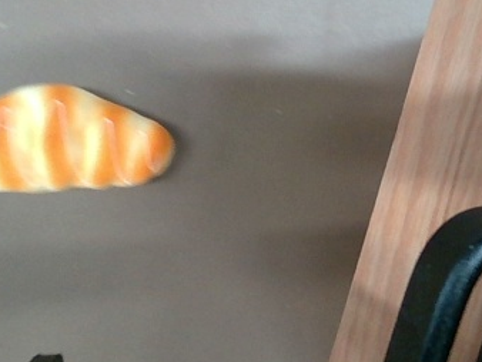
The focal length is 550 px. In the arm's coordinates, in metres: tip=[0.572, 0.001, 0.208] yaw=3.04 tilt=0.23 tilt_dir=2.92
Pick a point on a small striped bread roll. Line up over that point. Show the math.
Small striped bread roll: pixel (49, 138)
Where the gripper would land: (171, 179)
Offset right in the picture ≈ -0.068 m
Offset up in the picture ≈ 0.036 m
Picture right, in the arm's axes = (cos(yaw), sin(yaw)) = (cos(3.04), sin(3.04)) = (-0.995, 0.101)
Picture up, in the arm's axes = (-sin(yaw), cos(yaw)) = (-0.101, -0.995)
Move = offset right * picture right + offset up * picture up = -0.068 * (-0.995, 0.101) + 0.036 * (-0.101, -0.995) = (0.064, -0.043) m
Target = tip + move = (0.572, 0.001) + (0.064, -0.043) = (0.636, -0.042) m
Length of the move = sqrt(0.064^2 + (-0.043)^2) = 0.077 m
Lined up to begin with (within 0.02 m)? 0.077 >= 0.02, so no
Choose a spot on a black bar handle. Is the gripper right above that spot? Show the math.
Black bar handle: pixel (454, 307)
Where the gripper would land: (171, 179)
Offset right in the picture ≈ 0.041 m
Offset up in the picture ≈ 0.029 m, ignoring height (the point only appears below the landing spot because of the viewpoint)
Picture right, in the arm's axes = (cos(yaw), sin(yaw)) = (cos(3.04), sin(3.04)) = (-0.995, 0.101)
Picture up, in the arm's axes = (-sin(yaw), cos(yaw)) = (-0.101, -0.995)
Move = offset right * picture right + offset up * picture up = 0.041 * (-0.995, 0.101) + 0.029 * (-0.101, -0.995) = (-0.044, -0.025) m
Target = tip + move = (0.572, 0.001) + (-0.044, -0.025) = (0.528, -0.024) m
Length of the move = sqrt((-0.044)^2 + (-0.025)^2) = 0.051 m
Lined up (within 0.02 m)? 0.051 >= 0.02, so no
